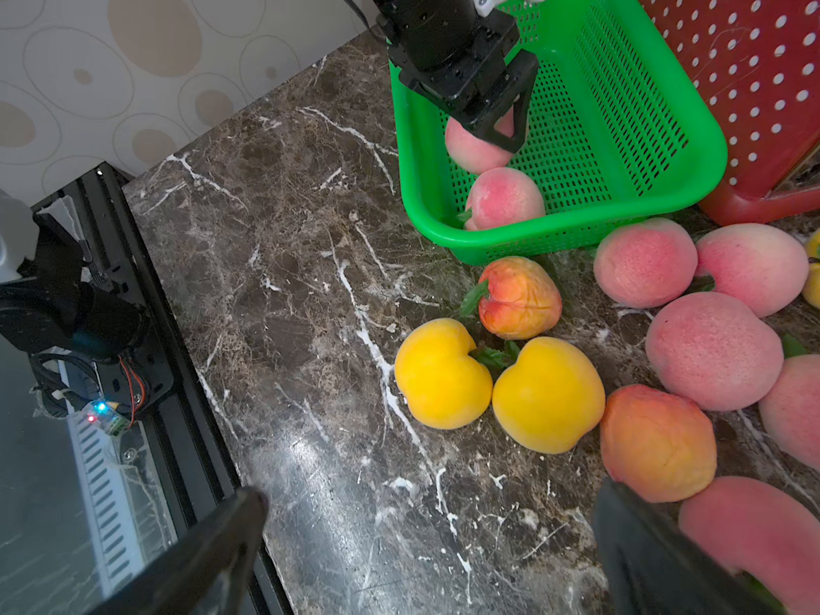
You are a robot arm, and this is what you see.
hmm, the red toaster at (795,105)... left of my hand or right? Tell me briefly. Right, as far as I can tell.
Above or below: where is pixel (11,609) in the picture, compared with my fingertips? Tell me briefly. Pixel (11,609) appears below the fingertips in the picture.
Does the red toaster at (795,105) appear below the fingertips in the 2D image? No.
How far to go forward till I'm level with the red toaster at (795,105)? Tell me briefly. Roughly 8.7 in ahead of the tips.
